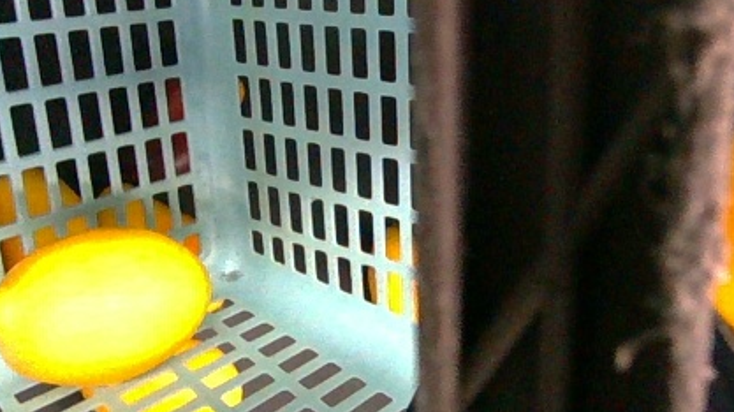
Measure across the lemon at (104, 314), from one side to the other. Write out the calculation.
Physical span ~ 6.2 cm
Edge pixels: (61, 240), (140, 374)
Span in pixels = sqrt((140 - 61)**2 + (374 - 240)**2) = 156 px
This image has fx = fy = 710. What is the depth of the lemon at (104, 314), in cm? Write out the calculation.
Depth = focal length * physical span / span in pixels = 710 * 6.2 / 156 = 28.2 cm
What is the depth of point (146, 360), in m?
0.29
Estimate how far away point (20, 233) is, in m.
0.30
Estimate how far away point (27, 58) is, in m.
0.29
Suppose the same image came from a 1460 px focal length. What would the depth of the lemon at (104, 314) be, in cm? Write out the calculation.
Depth = focal length * physical span / span in pixels = 1460 * 6.2 / 156 = 58.0 cm
